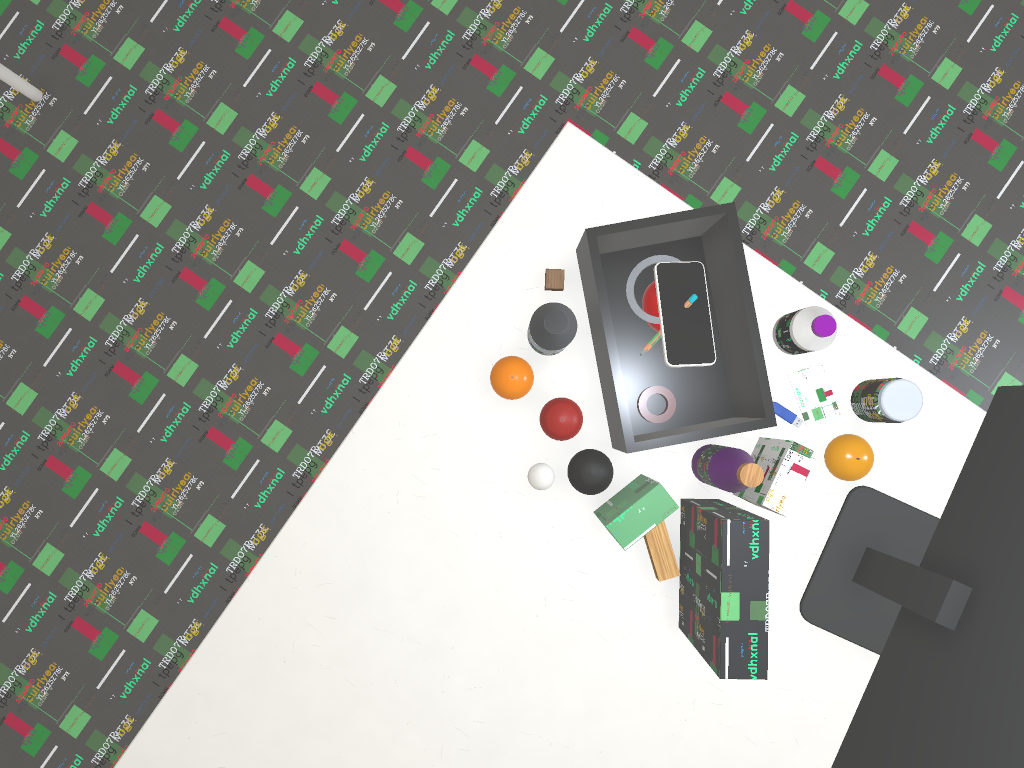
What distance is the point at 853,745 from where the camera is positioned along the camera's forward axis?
1.240 m

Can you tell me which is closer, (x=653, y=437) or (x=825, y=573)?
(x=653, y=437)

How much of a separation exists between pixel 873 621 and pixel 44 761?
1.788 m

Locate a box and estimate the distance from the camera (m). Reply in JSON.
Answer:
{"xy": [725, 586], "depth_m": 1.137}

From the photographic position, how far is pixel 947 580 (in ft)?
3.744

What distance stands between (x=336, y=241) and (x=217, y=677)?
1.058 meters

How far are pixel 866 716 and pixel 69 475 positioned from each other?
1713mm

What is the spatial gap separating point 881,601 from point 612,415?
0.493 metres

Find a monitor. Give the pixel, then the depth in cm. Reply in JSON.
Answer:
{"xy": [942, 624], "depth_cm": 112.7}

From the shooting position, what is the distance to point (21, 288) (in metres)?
2.130

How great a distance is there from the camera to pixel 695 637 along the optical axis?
4.201ft

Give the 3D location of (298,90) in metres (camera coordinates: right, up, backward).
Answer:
(-0.483, 0.664, -2.147)

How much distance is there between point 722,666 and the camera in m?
1.135

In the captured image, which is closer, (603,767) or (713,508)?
(713,508)

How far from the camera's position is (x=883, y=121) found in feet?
7.073

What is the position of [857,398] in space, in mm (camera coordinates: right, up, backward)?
(503, -21, -1382)

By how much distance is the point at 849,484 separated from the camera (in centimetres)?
141.1

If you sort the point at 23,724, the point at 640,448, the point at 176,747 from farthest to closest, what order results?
the point at 23,724 → the point at 176,747 → the point at 640,448

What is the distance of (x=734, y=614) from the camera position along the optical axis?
113.6cm
